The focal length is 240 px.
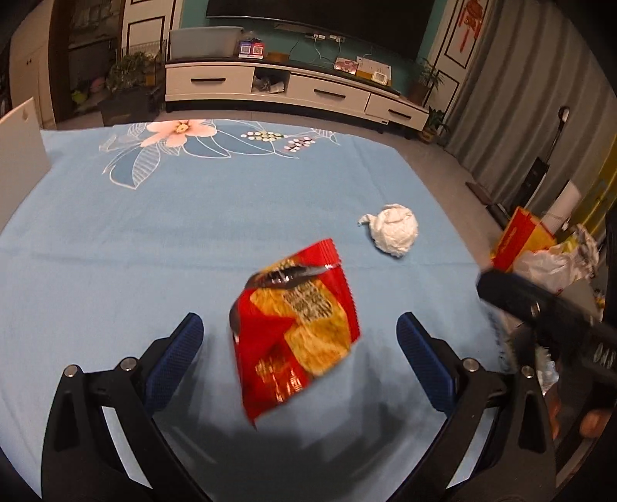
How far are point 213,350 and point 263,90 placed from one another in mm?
1680

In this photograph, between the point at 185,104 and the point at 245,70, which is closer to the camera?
the point at 245,70

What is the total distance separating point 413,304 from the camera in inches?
6.45

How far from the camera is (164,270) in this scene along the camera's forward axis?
0.140 m

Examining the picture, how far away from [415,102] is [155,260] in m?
2.269

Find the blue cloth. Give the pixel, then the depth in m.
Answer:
(154, 239), 0.153 m

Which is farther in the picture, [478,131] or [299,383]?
[478,131]

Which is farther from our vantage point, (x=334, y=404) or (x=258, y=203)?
(x=258, y=203)

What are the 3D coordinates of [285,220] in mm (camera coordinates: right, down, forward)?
(-11, -23, 192)

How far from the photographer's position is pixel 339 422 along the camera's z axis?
0.338 ft

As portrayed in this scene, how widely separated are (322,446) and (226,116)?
1.630 meters

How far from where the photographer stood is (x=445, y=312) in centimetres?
16.4

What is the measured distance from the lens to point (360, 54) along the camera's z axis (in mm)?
1364

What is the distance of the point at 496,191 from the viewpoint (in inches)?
59.81

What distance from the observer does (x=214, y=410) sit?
95mm

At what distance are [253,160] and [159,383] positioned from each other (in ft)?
0.747

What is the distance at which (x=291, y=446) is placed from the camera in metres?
0.090

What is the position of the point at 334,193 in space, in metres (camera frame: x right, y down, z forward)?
(0.035, -0.054, 0.230)
